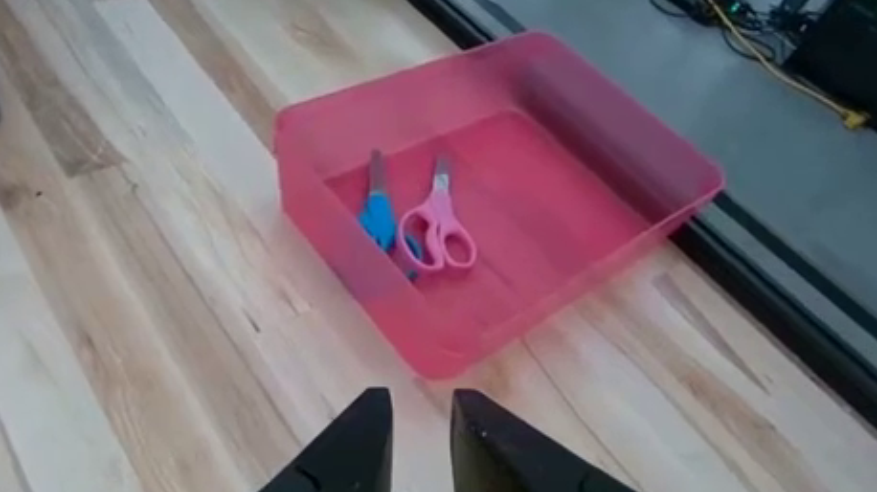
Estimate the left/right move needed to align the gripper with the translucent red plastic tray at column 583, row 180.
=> 16.2 centimeters to the right
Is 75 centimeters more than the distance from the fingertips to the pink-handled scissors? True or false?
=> true
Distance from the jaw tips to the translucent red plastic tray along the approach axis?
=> about 40.0 centimeters
